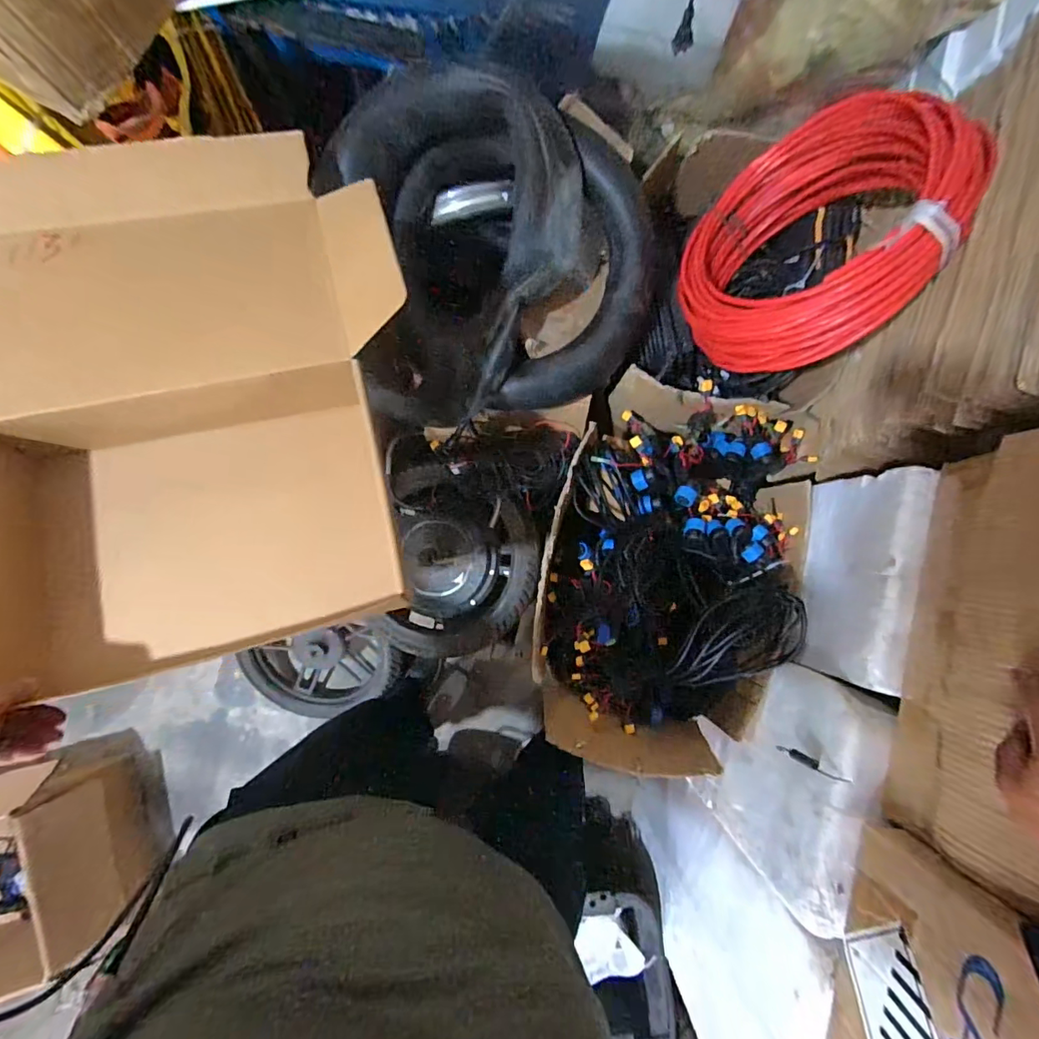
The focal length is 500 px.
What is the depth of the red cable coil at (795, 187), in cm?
71.9
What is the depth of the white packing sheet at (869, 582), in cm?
69.6
